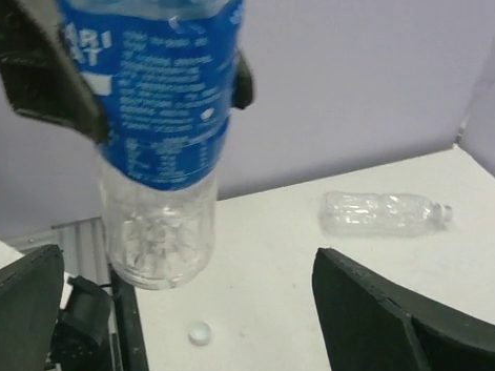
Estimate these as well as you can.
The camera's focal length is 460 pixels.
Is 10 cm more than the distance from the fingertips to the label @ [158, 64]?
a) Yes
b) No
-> a
